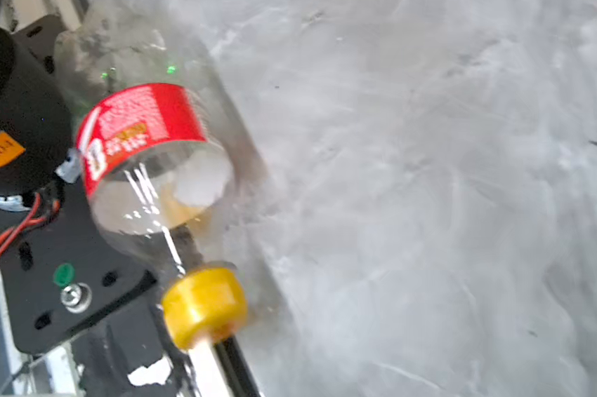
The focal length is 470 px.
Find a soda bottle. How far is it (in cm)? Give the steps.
Pixel: (157, 170)
Opposite edges: (85, 192), (225, 150)
Apparent size = sqrt((225 - 85)^2 + (192 - 150)^2) = 146 px
Real size ≈ 5.8 cm
Depth = focal length * real size / apparent size = 470 * 5.8 / 146 = 18.7 cm
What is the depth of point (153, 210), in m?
0.199
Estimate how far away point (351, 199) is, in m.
0.215
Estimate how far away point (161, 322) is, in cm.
21.1
